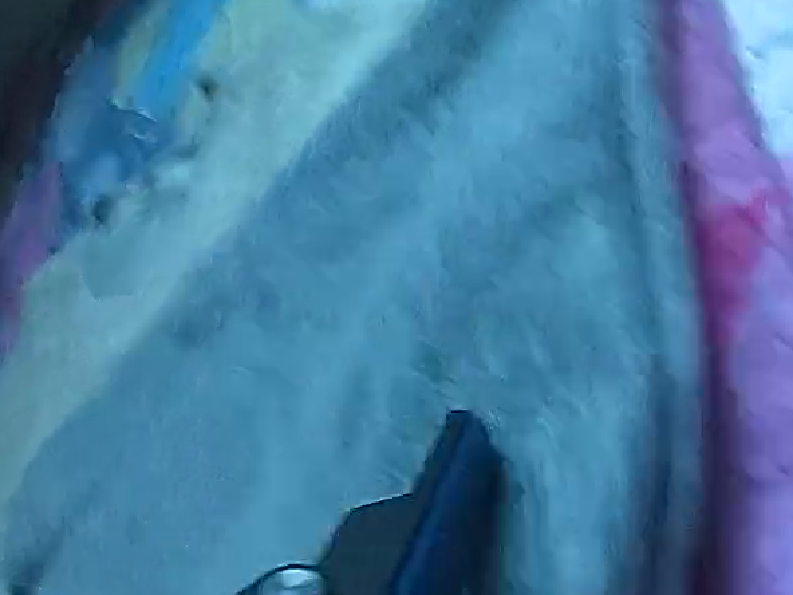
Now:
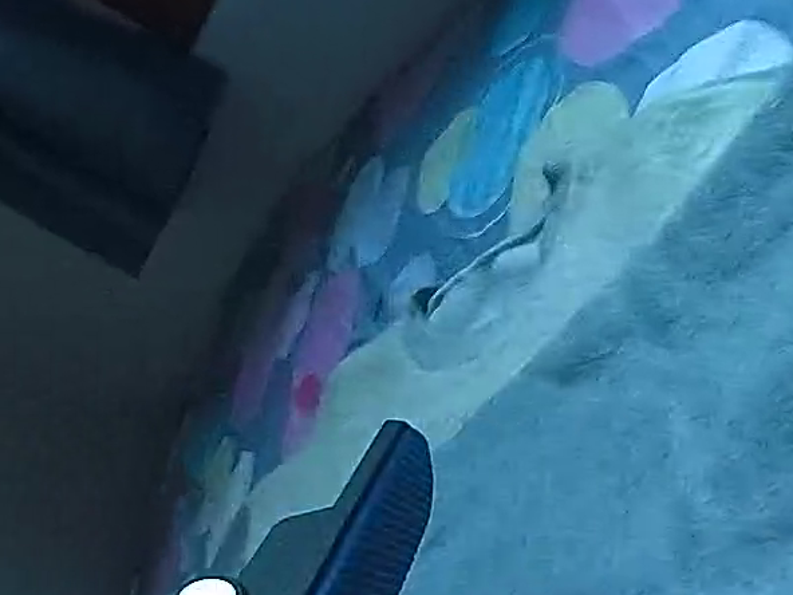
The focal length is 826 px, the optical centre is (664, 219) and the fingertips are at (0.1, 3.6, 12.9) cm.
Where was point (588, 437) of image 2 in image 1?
[197, 422]
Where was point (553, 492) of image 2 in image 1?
[170, 480]
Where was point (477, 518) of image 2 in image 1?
[116, 489]
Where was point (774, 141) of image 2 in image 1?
[399, 97]
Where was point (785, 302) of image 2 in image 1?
[366, 310]
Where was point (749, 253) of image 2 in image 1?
[354, 233]
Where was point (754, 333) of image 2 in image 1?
[338, 340]
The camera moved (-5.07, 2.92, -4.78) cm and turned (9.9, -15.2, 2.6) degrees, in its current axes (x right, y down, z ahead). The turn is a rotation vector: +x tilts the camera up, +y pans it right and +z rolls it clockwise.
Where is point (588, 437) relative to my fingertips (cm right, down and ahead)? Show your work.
Same point in image 1: (197, 422)
Lens distortion: too large to triangulate
Estimated depth ≈ 27.2 cm
Right of the camera ≈ -2.6 cm
Down from the camera ≈ 7.4 cm
From the fingertips = (right, down, depth) - fingertips = (-2.6, 7.4, 27.2) - (0.1, 3.6, 12.9) = (-2.7, 3.8, 14.3) cm
Between the fingers? no
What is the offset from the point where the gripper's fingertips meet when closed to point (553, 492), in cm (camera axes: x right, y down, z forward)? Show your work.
Same point in image 1: (170, 480)
Lens distortion: too large to triangulate
Estimated depth ≈ 27.3 cm
Right of the camera ≈ -3.8 cm
Down from the camera ≈ 9.4 cm
From the fingertips = (right, down, depth) - fingertips = (-3.8, 9.4, 27.3) - (0.1, 3.6, 12.9) = (-3.9, 5.8, 14.4) cm
Between the fingers? no
